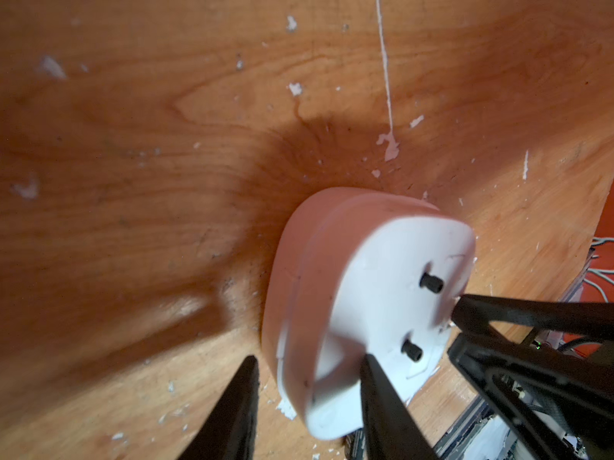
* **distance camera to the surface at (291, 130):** 9.3 centimeters
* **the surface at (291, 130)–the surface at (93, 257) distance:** 7.1 centimeters
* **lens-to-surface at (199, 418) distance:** 11.1 centimeters
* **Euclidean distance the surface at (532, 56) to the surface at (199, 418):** 27.5 centimeters
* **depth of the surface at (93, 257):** 7.3 centimeters
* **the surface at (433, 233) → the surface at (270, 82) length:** 7.9 centimeters
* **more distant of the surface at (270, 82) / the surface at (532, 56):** the surface at (532, 56)
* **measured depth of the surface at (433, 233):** 10.1 centimeters
